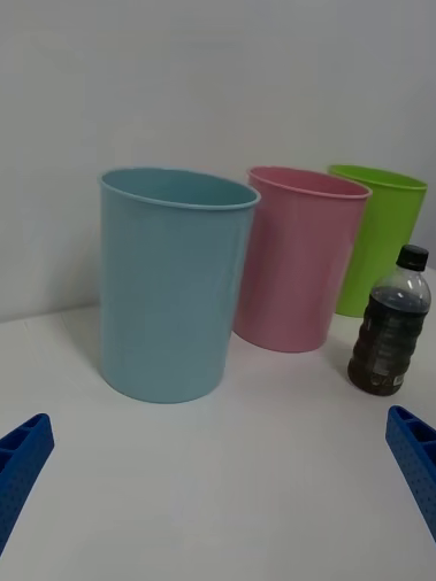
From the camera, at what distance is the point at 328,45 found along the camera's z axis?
654mm

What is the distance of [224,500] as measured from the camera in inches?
13.97

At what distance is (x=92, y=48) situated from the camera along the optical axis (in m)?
0.477

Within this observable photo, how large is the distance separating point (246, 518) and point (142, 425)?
0.128 metres

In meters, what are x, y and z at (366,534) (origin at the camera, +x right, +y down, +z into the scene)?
(0.116, 0.191, 0.346)

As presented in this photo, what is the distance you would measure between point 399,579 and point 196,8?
0.593m

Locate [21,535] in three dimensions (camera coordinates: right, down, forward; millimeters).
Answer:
(-133, 166, 302)

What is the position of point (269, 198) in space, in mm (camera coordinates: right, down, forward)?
(57, -101, 496)

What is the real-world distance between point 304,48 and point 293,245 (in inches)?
12.50

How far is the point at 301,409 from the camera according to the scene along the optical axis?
473 millimetres

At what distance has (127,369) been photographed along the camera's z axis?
0.438 m

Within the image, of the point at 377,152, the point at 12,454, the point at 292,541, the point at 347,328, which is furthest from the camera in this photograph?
the point at 377,152

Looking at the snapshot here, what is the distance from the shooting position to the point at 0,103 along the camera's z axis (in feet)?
1.479

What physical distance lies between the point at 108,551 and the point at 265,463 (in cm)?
15.1

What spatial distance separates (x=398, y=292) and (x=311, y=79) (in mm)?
369

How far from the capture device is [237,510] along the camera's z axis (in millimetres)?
348

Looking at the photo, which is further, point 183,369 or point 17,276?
point 17,276

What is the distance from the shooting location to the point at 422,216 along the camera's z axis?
984mm

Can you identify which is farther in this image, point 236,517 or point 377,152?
point 377,152

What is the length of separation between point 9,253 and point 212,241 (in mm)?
269

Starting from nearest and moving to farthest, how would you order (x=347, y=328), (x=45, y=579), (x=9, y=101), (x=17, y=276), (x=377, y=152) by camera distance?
(x=45, y=579) → (x=9, y=101) → (x=17, y=276) → (x=347, y=328) → (x=377, y=152)

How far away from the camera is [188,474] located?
0.372m

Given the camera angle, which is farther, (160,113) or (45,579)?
(160,113)
